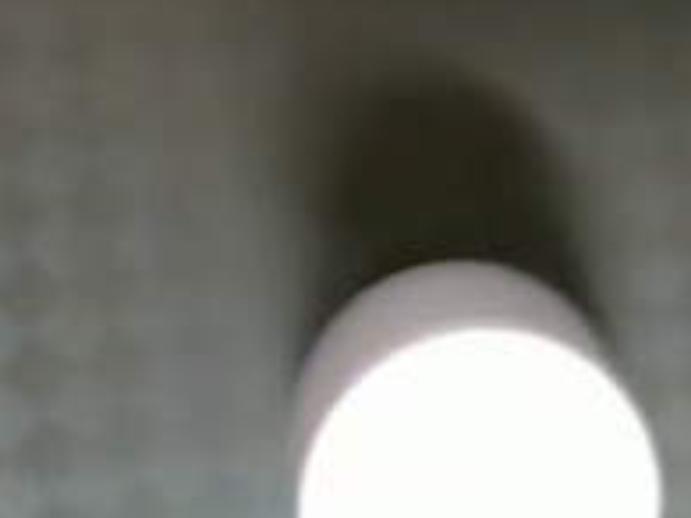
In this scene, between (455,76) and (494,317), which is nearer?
(494,317)

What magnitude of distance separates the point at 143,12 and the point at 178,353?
0.254 ft

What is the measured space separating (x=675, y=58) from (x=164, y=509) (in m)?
0.156

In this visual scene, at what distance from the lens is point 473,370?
18.6 cm

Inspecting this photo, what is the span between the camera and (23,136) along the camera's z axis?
0.275 metres

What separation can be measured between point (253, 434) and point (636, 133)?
0.112m

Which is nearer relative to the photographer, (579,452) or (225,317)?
(579,452)

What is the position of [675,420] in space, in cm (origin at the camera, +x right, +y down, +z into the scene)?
(7.8, 3.8, 26.5)

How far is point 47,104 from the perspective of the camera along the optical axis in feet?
0.902

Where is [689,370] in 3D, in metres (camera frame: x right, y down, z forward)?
(0.081, 0.027, 0.265)

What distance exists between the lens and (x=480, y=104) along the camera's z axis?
26.9cm

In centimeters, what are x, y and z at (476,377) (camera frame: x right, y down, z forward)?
(2.1, 1.9, 18.6)

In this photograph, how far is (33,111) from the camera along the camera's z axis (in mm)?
275

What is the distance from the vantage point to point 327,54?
27.2 cm

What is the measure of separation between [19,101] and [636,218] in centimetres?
14.2

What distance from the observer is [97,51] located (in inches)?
10.81

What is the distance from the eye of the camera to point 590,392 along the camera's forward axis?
0.185 meters

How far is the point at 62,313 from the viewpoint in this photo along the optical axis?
0.899 ft

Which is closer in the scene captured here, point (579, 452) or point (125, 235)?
point (579, 452)

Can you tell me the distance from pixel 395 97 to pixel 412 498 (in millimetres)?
113

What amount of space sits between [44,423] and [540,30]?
0.465 ft
